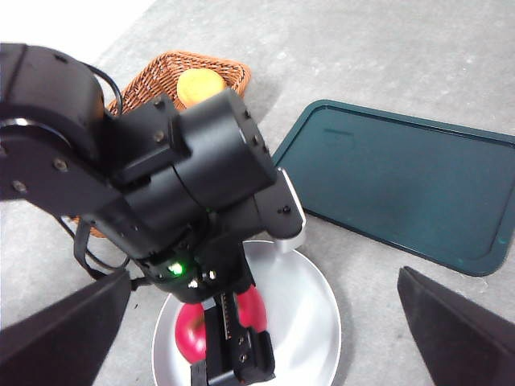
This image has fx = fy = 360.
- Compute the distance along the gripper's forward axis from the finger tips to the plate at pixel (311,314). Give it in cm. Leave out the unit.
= 17.0
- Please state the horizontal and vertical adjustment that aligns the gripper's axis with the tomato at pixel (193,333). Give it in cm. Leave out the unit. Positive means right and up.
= [-5.9, -14.8]
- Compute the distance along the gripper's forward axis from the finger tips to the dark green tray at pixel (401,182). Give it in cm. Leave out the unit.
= 26.1
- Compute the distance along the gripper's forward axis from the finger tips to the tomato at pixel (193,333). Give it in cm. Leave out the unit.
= 13.6
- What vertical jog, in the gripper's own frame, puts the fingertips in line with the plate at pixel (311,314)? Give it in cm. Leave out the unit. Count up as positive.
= -15.7
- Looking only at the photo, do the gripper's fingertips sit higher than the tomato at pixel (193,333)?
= yes
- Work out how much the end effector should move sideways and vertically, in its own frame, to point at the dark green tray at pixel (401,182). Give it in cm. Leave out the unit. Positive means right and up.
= [14.7, -5.9]
